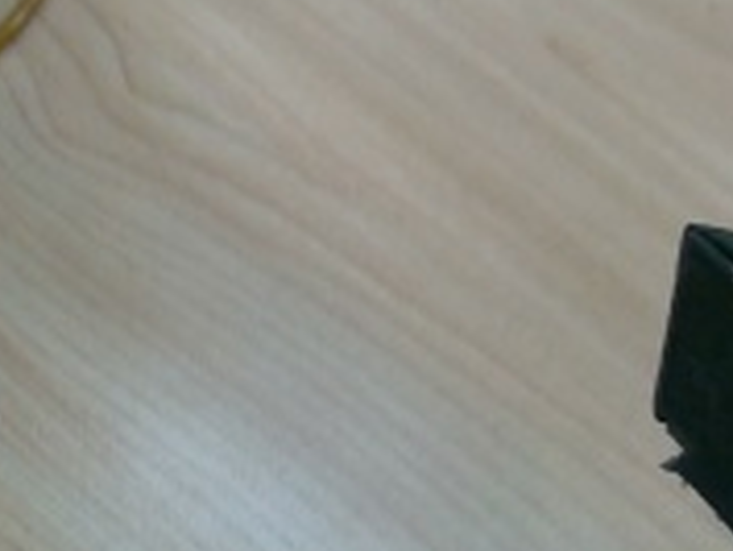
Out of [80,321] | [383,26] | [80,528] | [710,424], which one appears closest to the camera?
[710,424]

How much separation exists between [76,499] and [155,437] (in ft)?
0.071

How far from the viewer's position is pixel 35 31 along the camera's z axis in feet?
0.801

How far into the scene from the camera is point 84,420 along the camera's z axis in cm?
19.9

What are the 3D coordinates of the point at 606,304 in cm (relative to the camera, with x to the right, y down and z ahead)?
(6.0, 0.7, 24.2)

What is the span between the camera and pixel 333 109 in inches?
9.95

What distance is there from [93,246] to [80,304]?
1.6cm

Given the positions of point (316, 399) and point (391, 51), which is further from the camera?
point (391, 51)

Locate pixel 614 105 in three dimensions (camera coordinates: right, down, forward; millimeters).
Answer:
(72, -50, 274)

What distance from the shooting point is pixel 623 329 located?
23.9cm

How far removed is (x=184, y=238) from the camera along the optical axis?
0.225 metres

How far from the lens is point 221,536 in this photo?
0.641 ft

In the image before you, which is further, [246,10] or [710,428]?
[246,10]

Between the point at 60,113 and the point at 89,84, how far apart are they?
1.3cm

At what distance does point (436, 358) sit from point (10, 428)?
0.102 m

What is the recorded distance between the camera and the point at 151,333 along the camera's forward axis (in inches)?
8.34

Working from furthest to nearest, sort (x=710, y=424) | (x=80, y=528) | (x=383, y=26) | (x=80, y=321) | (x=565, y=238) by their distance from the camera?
(x=383, y=26) > (x=565, y=238) > (x=80, y=321) > (x=80, y=528) > (x=710, y=424)

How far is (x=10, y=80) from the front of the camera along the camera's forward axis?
0.235 m

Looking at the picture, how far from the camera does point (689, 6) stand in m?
0.301

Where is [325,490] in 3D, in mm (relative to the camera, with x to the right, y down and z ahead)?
(-10, 48, 204)

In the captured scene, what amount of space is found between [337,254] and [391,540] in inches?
2.78

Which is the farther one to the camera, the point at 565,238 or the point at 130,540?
the point at 565,238

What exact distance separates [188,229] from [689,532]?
136mm
